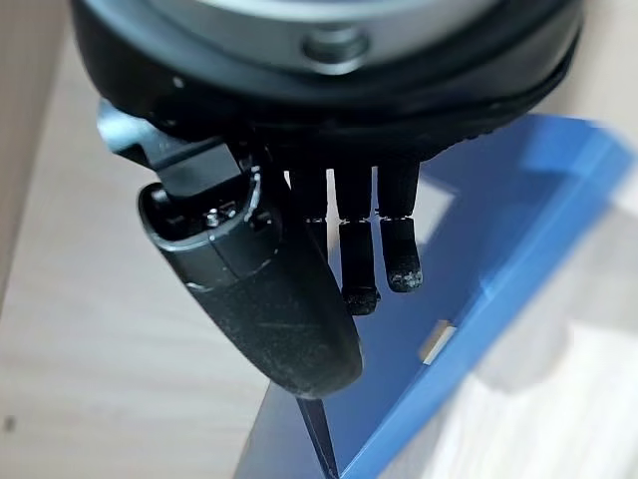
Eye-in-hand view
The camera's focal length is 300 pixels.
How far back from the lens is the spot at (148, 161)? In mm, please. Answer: Close to 57mm.
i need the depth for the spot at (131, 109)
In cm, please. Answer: That's 5cm.
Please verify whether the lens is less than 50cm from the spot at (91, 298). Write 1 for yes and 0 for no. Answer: 1
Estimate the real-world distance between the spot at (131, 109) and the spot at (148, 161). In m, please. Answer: ~0.01m
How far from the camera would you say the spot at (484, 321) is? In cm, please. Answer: The camera is 18cm from the spot at (484, 321).
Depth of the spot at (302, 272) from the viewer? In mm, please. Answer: That's 69mm.
